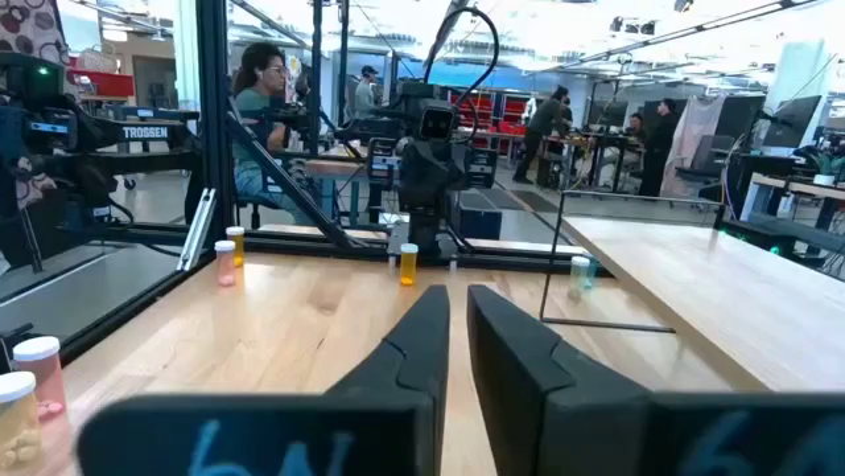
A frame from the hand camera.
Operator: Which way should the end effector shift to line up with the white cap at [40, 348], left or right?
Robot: left
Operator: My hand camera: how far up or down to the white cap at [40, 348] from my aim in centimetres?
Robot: down by 14.3
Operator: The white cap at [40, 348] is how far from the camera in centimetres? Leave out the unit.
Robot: 32.8
